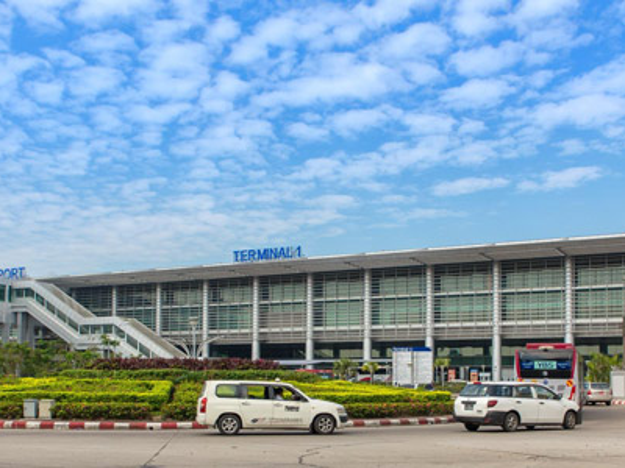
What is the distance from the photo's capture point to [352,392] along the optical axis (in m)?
33.0

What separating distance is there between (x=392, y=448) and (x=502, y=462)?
358cm

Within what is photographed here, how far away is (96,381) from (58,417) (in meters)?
9.46

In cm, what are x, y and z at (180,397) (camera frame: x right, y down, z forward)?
(-438, 542, 2988)

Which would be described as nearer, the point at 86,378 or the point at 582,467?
the point at 582,467

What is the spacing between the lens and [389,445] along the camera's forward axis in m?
20.8

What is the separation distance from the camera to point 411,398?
33.1 metres

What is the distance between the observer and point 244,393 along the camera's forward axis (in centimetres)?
2422

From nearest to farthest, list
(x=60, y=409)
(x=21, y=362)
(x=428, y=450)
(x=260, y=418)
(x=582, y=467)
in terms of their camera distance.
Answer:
1. (x=582, y=467)
2. (x=428, y=450)
3. (x=260, y=418)
4. (x=60, y=409)
5. (x=21, y=362)

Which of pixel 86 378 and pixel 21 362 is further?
pixel 21 362

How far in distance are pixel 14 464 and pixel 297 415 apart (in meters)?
9.61

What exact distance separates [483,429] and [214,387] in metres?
8.94

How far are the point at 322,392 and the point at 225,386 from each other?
873cm

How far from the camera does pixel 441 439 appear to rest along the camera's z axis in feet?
76.0

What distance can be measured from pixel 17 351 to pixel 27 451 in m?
47.8

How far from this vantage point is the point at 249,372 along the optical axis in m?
41.6

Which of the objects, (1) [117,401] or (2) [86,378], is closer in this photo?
(1) [117,401]

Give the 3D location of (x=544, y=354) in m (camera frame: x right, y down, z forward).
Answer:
(9.49, 4.95, 36.59)

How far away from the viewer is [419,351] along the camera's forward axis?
4906 cm

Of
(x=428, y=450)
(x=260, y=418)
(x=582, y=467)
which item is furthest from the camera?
(x=260, y=418)

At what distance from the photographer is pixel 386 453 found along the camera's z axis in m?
18.7

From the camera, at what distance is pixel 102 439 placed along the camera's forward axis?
22.4m

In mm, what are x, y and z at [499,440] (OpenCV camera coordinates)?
(4709, 5221, 22577)
